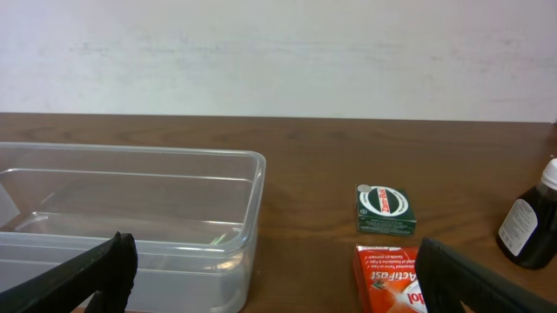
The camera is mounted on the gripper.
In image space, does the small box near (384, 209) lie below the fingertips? No.
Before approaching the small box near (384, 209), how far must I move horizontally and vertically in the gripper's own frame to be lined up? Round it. Aligning the claw with the small box near (384, 209) in the tool frame takes 12 centimeters to the right and 12 centimeters down.
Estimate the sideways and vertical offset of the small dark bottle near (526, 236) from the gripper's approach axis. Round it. The in-plane displacement from the gripper axis to the small dark bottle near (526, 236) amounts to 24 centimeters to the right and 11 centimeters down.
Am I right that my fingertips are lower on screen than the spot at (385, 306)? No.
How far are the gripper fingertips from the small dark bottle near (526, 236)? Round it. Around 30 centimeters to the small dark bottle near (526, 236).
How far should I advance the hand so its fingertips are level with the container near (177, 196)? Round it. Roughly 20 centimeters.
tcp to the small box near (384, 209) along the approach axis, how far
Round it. Roughly 19 centimeters.
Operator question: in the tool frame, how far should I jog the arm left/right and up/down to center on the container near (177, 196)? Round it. Aligning the claw with the container near (177, 196) in the end effector's frame takes 12 centimeters to the left and 11 centimeters down.
